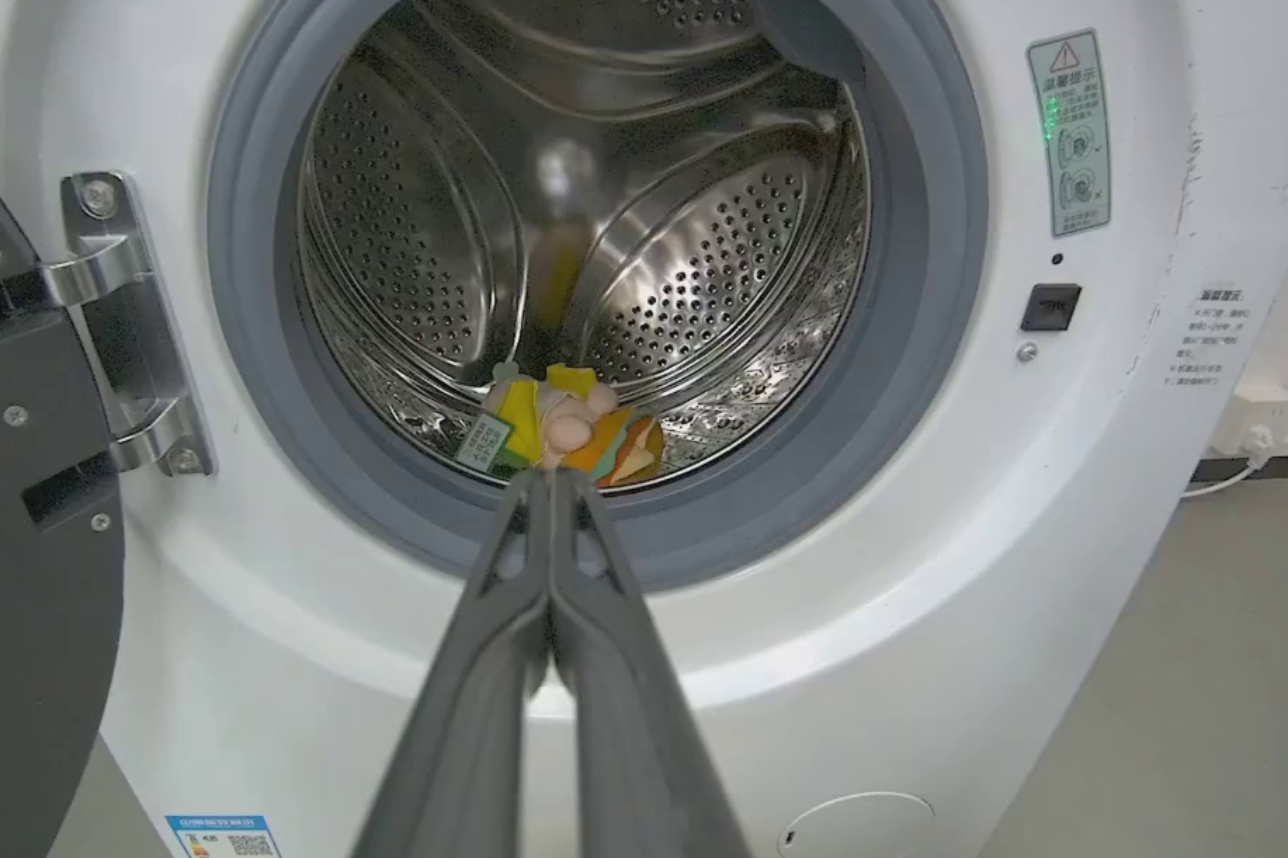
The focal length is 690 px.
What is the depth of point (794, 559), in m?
0.381
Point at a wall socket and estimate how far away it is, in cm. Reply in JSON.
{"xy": [1264, 406], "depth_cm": 90.3}
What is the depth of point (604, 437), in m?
0.570
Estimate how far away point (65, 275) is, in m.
0.257
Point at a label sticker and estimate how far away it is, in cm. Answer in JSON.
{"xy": [1063, 58], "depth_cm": 25.6}
